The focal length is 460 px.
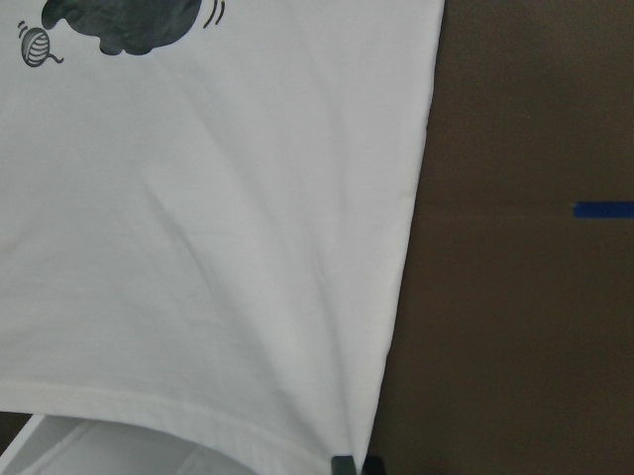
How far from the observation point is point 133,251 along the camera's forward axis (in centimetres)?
32.2

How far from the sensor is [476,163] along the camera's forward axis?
0.285 metres

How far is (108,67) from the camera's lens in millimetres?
346

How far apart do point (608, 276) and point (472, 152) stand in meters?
0.107

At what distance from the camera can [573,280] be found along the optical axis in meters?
0.272

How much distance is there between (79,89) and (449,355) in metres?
0.333

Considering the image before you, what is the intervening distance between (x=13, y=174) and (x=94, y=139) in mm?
78

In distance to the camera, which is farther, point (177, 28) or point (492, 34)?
point (177, 28)

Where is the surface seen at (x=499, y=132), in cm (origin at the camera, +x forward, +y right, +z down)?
(27.7, 11.0, -6.3)

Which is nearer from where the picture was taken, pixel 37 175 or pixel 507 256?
pixel 507 256

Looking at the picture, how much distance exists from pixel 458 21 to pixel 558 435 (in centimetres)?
25.4

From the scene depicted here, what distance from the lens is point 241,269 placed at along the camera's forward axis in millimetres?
289

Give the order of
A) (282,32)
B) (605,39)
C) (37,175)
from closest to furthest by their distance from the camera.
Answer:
1. (605,39)
2. (282,32)
3. (37,175)

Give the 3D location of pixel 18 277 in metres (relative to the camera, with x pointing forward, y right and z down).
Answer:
(0.342, -0.225, 0.031)

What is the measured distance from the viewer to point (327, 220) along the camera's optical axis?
28.2cm

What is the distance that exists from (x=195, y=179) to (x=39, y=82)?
170 millimetres

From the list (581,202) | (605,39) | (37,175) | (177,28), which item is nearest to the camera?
(605,39)

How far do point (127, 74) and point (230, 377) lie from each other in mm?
233

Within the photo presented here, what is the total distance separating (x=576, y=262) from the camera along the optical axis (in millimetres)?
271

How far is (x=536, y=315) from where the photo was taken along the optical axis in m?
0.277

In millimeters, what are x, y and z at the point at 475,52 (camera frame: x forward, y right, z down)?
(270, 92, -108)

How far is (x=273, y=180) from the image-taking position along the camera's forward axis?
0.297m

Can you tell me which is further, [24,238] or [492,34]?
[24,238]
